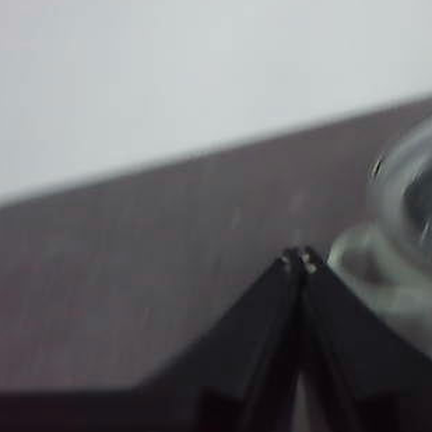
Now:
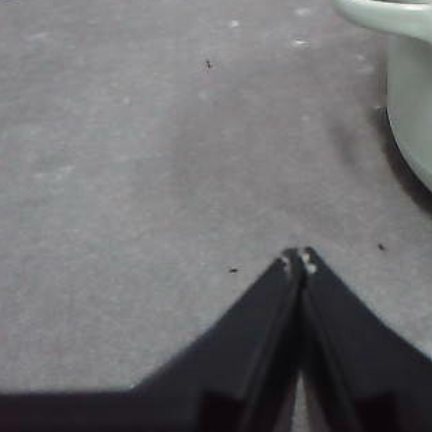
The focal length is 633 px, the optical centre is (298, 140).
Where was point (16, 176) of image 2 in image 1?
hidden
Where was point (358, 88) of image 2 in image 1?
hidden
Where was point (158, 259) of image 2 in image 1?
out of view
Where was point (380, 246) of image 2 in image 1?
out of view
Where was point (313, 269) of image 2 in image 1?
on the gripper
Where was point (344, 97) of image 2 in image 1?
hidden
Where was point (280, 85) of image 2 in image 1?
hidden
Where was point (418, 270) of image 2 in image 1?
out of view
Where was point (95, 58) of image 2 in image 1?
[112, 268]
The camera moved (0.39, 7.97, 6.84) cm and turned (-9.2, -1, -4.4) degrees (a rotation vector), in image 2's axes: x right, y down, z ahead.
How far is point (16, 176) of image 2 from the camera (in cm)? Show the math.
In image 1: hidden, so can't triangulate
Depth ~ 39.4 cm
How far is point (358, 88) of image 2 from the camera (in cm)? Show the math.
In image 1: hidden, so can't triangulate
Depth ~ 44.5 cm
